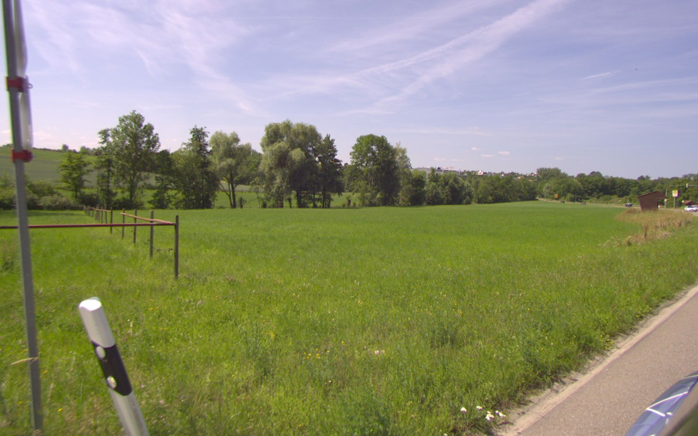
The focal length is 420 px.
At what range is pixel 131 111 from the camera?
231ft

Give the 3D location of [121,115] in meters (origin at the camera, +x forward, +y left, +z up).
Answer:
(68.24, 38.49, 16.75)

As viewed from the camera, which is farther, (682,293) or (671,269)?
(671,269)

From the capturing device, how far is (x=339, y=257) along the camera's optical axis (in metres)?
12.6

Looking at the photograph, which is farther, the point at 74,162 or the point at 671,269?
the point at 74,162

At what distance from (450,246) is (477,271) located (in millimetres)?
7367

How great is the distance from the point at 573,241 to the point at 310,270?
15901 mm

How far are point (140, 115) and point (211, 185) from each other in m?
16.9

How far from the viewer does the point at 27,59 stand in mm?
1906

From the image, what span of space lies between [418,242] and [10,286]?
14.0 meters

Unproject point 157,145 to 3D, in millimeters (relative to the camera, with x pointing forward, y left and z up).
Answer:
(73576, 34670, 12660)

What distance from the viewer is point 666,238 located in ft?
59.0

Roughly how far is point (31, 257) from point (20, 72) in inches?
362

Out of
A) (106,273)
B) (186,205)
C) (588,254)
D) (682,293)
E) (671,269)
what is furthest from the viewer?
(186,205)

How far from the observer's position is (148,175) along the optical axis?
74.1m

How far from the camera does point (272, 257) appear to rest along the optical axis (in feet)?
38.8

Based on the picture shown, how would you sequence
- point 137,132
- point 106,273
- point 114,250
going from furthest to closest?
point 137,132
point 114,250
point 106,273

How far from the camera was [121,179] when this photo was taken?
2666 inches

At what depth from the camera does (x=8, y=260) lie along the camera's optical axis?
361 inches

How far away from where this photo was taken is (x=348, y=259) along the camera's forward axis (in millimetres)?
10502

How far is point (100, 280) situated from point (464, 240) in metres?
14.4

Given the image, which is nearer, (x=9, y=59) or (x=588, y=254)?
(x=9, y=59)

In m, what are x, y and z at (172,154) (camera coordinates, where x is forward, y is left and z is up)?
(74.71, 32.37, 11.14)
